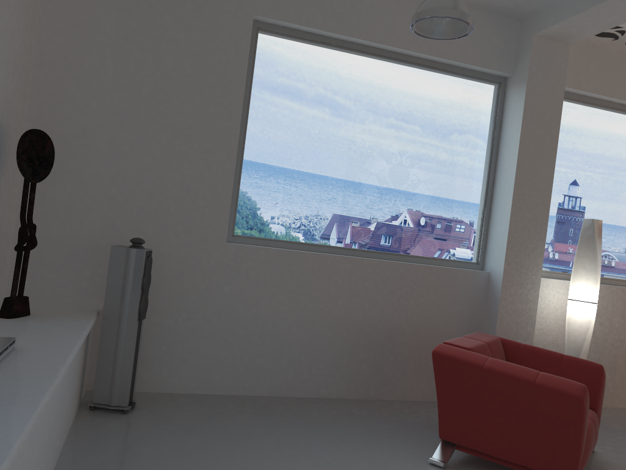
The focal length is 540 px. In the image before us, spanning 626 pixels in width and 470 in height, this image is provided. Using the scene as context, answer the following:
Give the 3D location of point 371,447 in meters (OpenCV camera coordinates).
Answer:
(0.39, 1.41, 3.59)

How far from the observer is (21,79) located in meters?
3.57

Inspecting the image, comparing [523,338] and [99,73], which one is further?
[523,338]

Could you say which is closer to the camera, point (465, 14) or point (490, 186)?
point (465, 14)

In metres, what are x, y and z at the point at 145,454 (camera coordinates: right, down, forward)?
(-0.95, 1.25, 3.08)

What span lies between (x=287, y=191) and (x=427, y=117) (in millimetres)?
1450

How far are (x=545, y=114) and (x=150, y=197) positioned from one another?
3449 millimetres

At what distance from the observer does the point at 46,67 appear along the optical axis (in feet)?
12.7

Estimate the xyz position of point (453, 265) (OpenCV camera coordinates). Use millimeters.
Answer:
(1284, 276, 4941)

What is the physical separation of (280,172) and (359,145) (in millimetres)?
735

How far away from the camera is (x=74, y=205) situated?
156 inches

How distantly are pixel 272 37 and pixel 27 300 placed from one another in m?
2.70

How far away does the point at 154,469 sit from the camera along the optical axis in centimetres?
291

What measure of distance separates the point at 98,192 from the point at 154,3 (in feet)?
4.81

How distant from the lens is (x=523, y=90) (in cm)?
476

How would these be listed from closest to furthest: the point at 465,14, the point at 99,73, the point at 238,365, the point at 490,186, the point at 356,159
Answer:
1. the point at 465,14
2. the point at 99,73
3. the point at 238,365
4. the point at 356,159
5. the point at 490,186

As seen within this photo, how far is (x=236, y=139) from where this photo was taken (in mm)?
4252

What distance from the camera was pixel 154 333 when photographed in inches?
163

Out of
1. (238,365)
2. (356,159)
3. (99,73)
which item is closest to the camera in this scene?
(99,73)

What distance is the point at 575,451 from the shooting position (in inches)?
121

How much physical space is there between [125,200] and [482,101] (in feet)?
10.7

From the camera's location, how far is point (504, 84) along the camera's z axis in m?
5.01

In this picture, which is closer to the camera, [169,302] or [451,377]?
[451,377]
